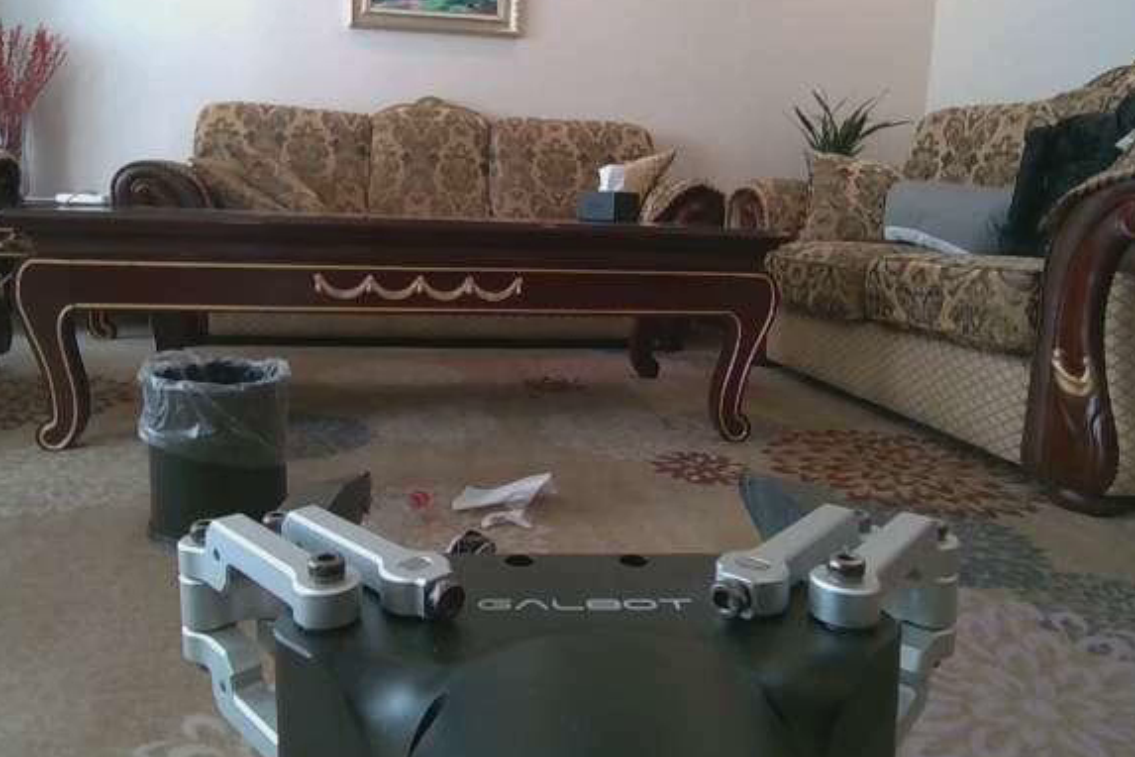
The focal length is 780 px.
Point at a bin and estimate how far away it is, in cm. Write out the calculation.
Position in the image: (214, 411)
Endpoints: (149, 445), (284, 445)
Apparent span = 284 - 149 = 135 px
Actual span ~ 20.0 cm
Distance = focal length * actual span / apparent span = 780 * 20.0 / 135 = 115.6 cm
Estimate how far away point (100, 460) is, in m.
1.58
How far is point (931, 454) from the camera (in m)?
1.80
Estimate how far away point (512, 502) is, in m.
1.38
